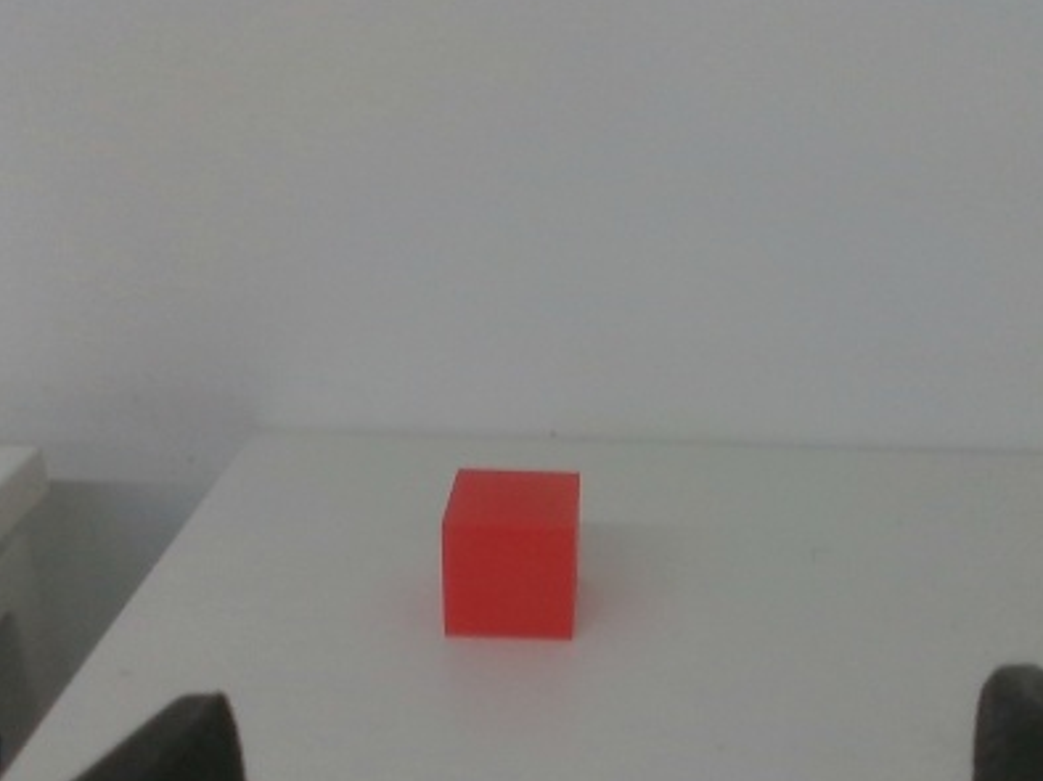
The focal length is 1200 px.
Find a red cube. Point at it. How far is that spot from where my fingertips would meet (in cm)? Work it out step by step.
Where the fingertips would meet: pixel (633, 754), depth ≈ 11.9 cm
Red cube: pixel (509, 525), depth ≈ 44.1 cm
Forward = object depth − fingertip depth = 44.1 − 11.9 = 32.2 cm
Right of the fingertips ≈ -3.5 cm
Down from the fingertips ≈ -0.7 cm
Straight-line distance = √(forward² + right² + down²) = √(32.2² + (-3.5)² + (-0.7)²) = 32.4 cm
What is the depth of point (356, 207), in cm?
60.4
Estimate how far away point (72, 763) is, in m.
0.40
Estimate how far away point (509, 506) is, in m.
0.46
